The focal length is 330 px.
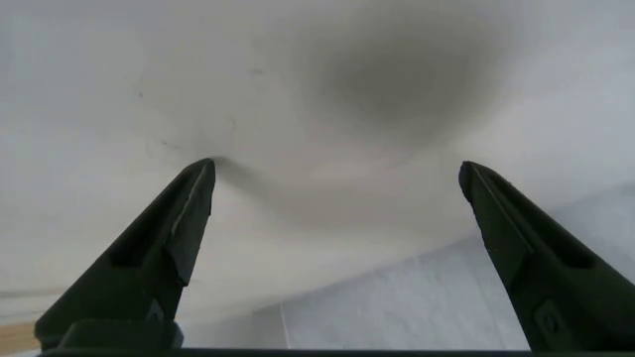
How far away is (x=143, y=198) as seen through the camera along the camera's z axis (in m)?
0.150
